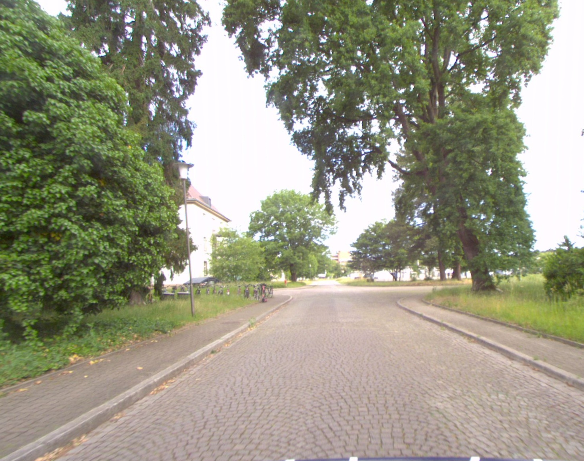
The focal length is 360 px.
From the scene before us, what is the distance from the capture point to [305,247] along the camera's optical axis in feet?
207

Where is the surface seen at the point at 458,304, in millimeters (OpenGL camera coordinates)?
(7103, -3099, -14027)

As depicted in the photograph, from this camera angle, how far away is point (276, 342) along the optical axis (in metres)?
9.29

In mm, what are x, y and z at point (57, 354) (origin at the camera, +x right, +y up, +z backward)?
(-4240, -2352, -7312)

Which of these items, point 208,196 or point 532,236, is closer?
point 532,236

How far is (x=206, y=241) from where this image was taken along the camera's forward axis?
55.5 meters

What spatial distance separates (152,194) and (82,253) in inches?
102

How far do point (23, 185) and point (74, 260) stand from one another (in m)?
1.33

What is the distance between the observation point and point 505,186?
19.3 m

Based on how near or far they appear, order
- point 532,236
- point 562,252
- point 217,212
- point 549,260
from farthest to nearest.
point 217,212 > point 532,236 > point 549,260 > point 562,252

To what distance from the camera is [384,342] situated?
8.18m

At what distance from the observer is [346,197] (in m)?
29.8

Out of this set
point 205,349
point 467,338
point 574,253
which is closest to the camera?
point 467,338

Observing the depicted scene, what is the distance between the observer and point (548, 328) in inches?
286

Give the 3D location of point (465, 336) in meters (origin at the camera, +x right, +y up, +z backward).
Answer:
(4.34, -2.61, -8.14)

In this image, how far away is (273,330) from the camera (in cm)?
1161

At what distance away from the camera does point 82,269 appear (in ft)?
24.1

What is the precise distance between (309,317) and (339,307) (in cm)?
401

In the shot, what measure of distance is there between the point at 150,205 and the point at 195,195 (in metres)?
47.5

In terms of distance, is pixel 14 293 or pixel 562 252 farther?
pixel 562 252

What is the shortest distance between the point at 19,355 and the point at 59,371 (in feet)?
2.99

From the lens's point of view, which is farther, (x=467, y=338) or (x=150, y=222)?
(x=150, y=222)

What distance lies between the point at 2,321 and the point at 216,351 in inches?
150
